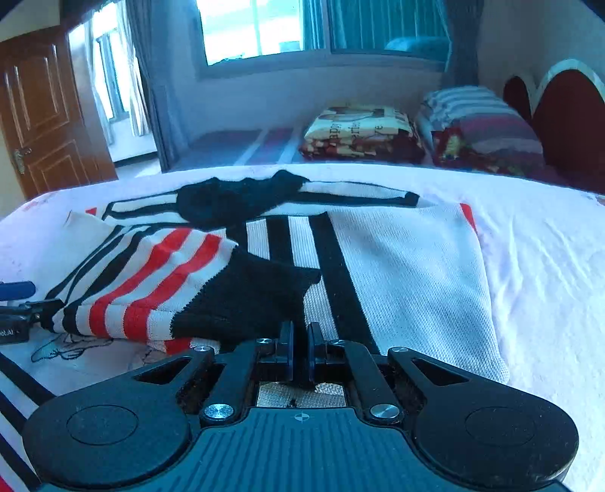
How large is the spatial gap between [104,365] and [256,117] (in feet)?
5.69

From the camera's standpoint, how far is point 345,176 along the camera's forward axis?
0.33 meters

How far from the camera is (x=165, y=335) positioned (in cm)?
16.2

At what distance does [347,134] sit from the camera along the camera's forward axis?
1035 mm

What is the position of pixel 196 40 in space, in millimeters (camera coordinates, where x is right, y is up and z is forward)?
(-675, 1428, 1312)

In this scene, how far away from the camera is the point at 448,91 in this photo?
1.16 metres

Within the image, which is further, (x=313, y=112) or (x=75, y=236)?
(x=313, y=112)

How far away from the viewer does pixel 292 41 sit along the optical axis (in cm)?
139.0

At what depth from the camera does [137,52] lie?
1162 mm

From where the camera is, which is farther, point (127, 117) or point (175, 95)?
point (127, 117)

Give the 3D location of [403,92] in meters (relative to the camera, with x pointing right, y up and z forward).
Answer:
(0.616, 1.009, 1.385)

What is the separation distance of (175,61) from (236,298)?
1892mm

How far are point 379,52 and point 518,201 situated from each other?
5.334 ft

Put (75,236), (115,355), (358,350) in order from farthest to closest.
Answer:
(75,236) → (115,355) → (358,350)

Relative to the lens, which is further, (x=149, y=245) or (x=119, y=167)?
(x=119, y=167)

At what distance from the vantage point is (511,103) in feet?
3.73

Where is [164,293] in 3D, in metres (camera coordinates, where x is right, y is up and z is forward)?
(-0.100, -0.024, 0.188)

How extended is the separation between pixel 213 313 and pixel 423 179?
288mm

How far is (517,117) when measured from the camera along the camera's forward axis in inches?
33.07

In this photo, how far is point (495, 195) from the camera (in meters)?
0.29

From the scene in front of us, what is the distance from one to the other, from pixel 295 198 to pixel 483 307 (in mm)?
210

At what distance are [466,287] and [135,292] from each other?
0.25m

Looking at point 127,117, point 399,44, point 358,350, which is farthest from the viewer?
point 127,117
